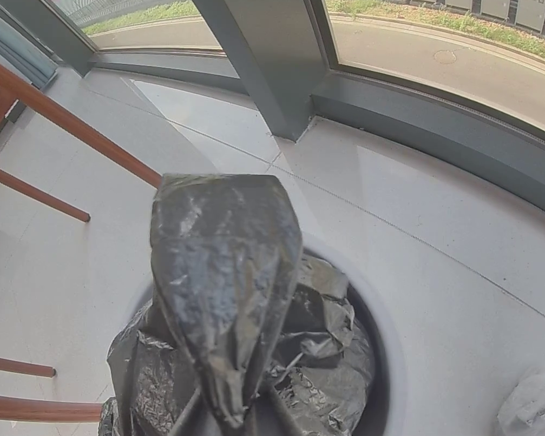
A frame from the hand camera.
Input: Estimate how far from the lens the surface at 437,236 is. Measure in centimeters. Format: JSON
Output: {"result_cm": 37.8}
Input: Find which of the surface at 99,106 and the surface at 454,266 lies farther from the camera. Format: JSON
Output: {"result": "surface at 99,106"}
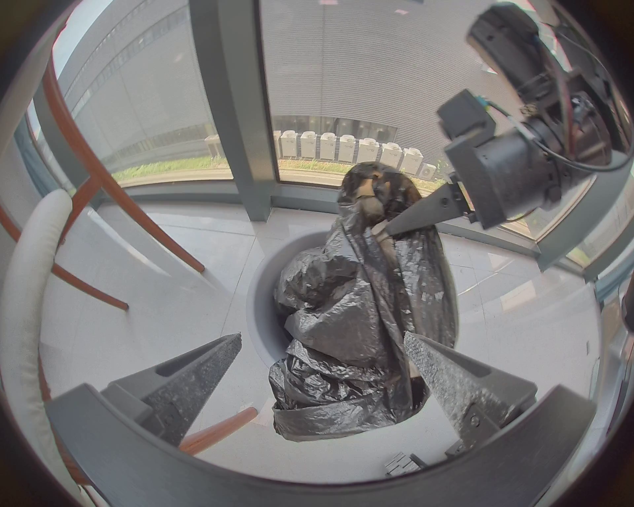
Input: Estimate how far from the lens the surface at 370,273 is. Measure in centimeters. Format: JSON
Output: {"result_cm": 13.1}
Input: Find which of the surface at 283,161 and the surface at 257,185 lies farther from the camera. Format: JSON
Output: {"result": "surface at 283,161"}
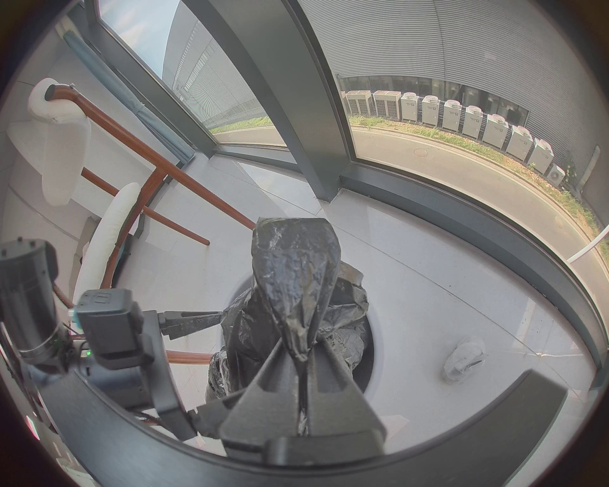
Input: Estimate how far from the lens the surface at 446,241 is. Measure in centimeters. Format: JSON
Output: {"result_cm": 32.9}
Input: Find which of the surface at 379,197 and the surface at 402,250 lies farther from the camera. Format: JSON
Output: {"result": "surface at 379,197"}
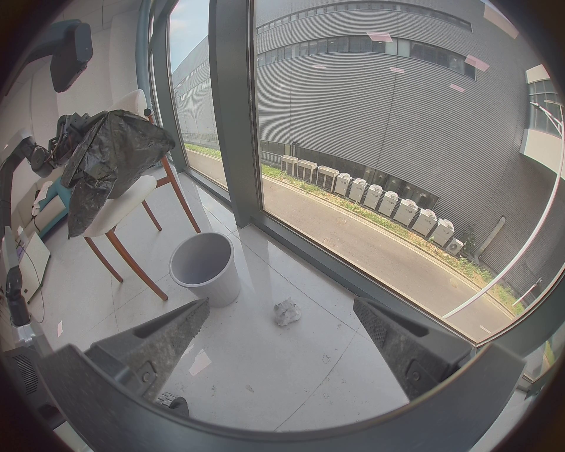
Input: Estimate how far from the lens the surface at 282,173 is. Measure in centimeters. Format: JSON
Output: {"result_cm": 69.3}
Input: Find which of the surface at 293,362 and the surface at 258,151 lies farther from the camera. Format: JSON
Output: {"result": "surface at 258,151"}
